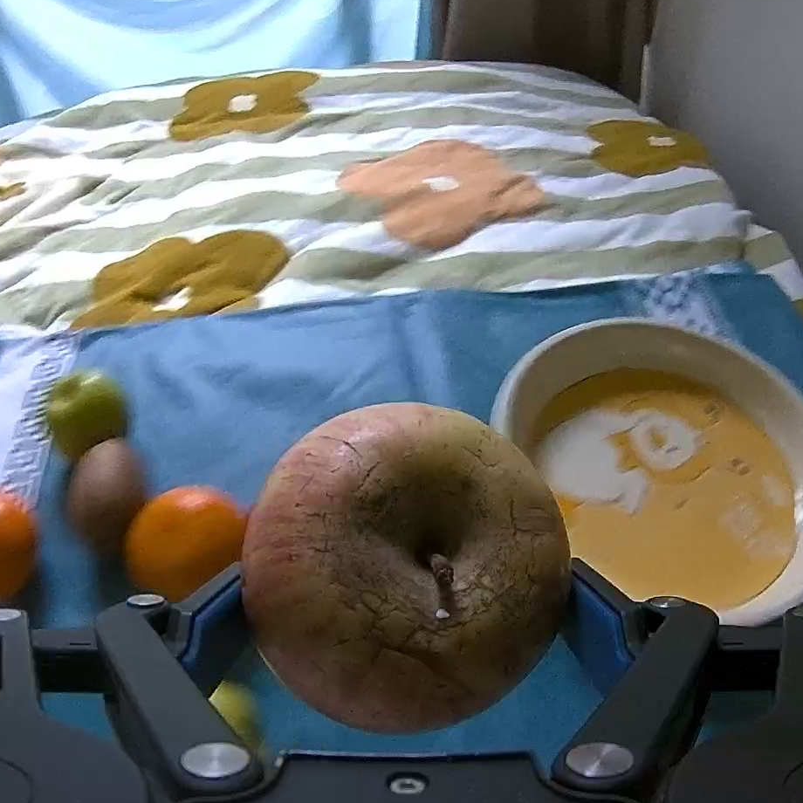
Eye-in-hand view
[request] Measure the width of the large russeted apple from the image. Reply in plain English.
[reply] Looks like 6.4 centimeters.
